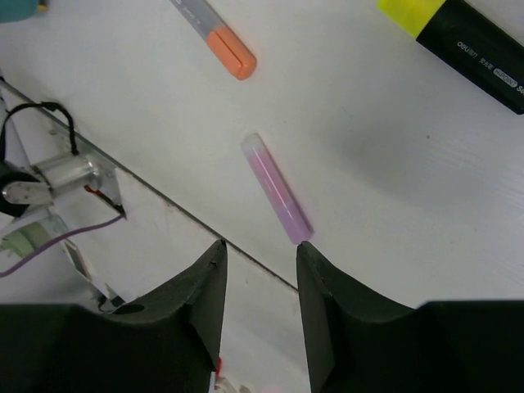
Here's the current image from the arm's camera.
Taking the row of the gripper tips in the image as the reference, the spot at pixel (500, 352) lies below it.
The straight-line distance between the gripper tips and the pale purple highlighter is 169 mm.
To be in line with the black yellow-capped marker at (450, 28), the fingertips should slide 102 mm to the right.
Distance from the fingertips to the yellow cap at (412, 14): 154 mm.
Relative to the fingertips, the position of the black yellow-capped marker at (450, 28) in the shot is higher.
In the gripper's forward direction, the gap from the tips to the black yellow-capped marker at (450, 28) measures 99 mm.
